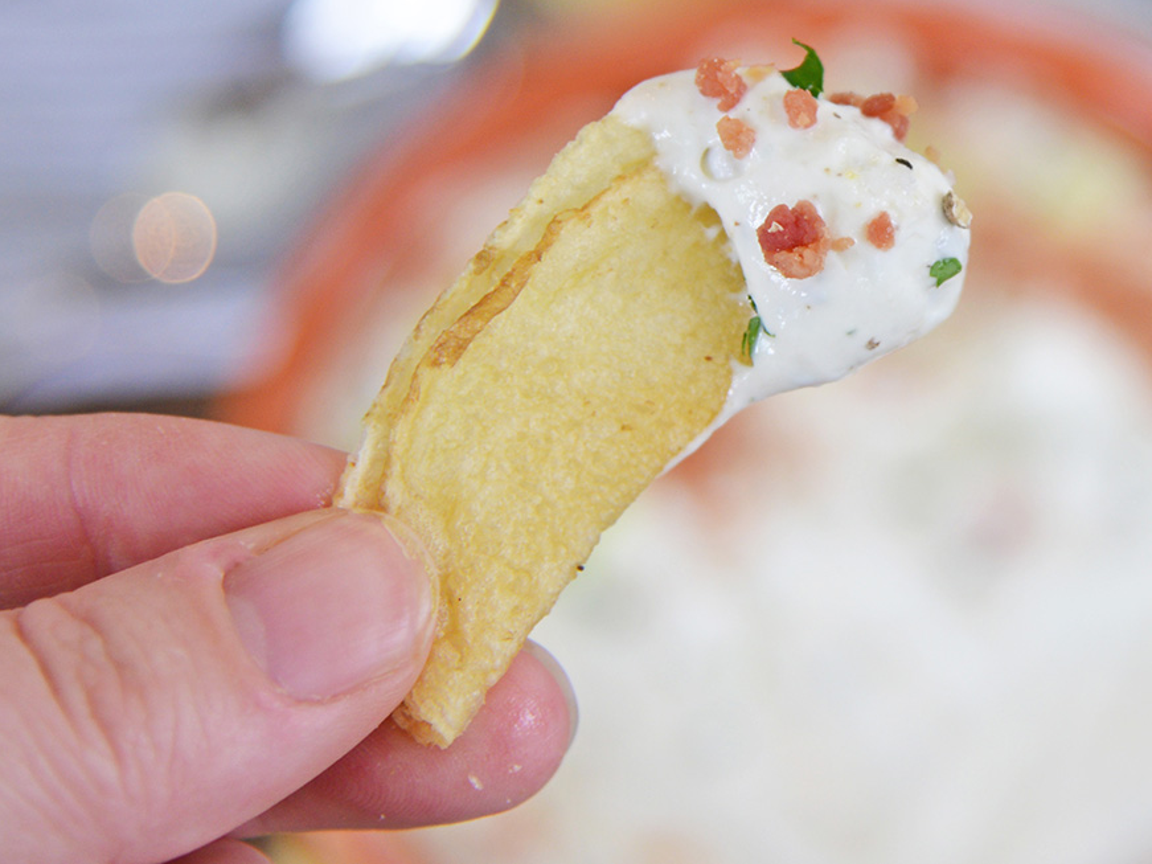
How far does the camera sit from the potato chip at x=638, y=339?
9.5 centimetres
does the spot at pixel x=188, y=693 exceed 4.4 centimetres in distance from the camera
Write 1 for yes and 0 for no.
1
Could you work out the distance between the potato chip at x=638, y=339 and the spot at pixel x=188, y=693?
3.7 centimetres
